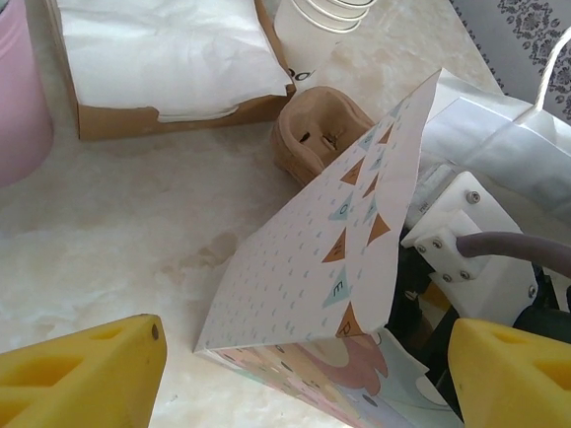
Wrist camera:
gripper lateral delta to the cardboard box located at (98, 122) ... 17.9 centimeters left
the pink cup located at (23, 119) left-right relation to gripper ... left
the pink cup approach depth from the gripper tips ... 19.7 centimeters
